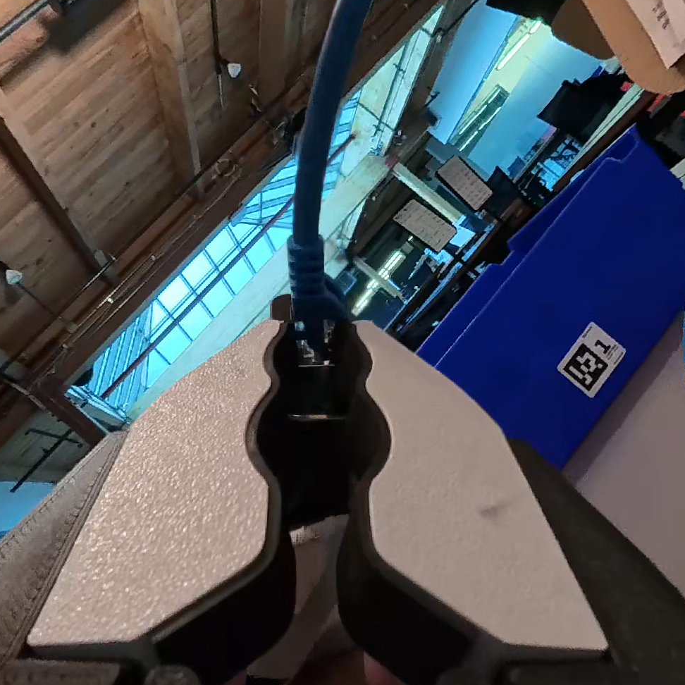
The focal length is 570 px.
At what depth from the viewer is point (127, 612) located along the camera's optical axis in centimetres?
6.4

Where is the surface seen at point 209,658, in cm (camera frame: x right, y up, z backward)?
(-1.6, -3.9, -6.6)

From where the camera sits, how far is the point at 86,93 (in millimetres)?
3920

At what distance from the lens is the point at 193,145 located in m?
4.95

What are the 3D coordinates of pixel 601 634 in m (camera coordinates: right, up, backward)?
(0.029, -0.034, -0.064)

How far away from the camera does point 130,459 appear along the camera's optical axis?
3.42 inches

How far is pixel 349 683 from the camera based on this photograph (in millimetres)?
168

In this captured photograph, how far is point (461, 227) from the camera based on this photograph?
4.83 metres

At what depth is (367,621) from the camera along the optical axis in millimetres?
72

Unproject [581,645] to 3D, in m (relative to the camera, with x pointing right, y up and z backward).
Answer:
(0.027, -0.034, -0.063)

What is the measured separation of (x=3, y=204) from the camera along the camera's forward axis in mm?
3920

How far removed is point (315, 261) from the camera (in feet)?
0.41
